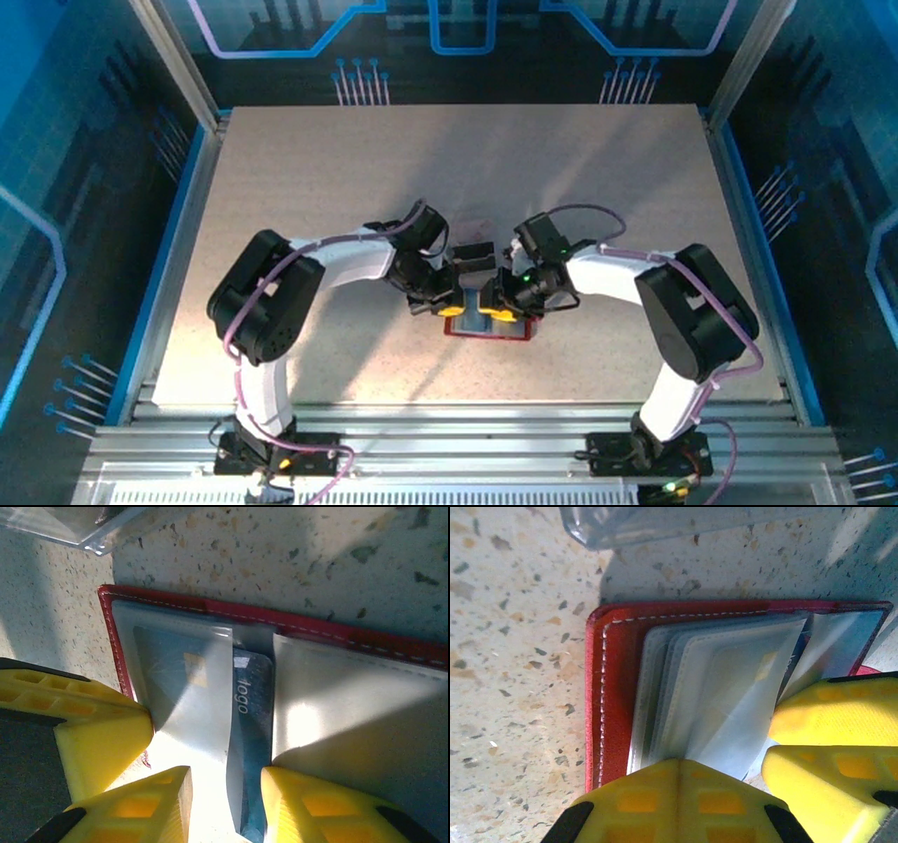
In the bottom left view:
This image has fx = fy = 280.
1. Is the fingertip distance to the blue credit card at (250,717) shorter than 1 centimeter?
No.
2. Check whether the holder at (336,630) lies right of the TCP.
Yes.
